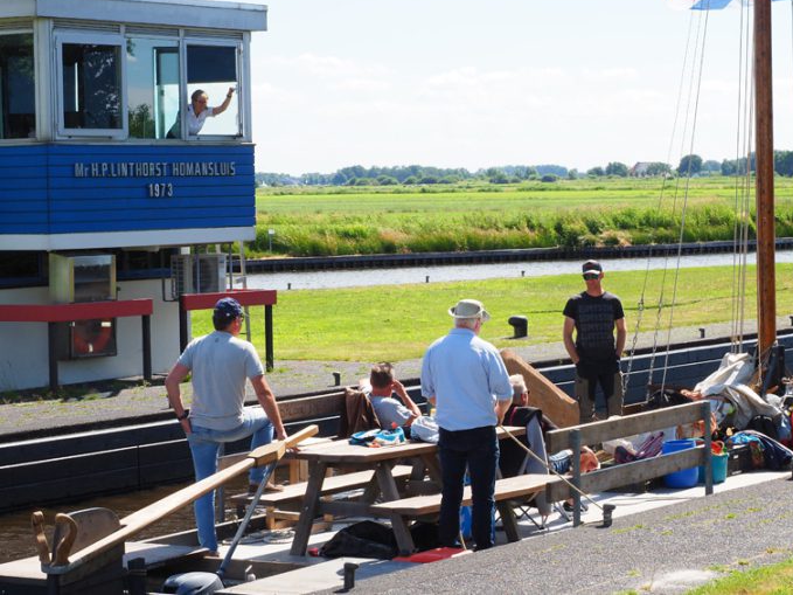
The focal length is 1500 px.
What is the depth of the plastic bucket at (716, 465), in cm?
1293.0
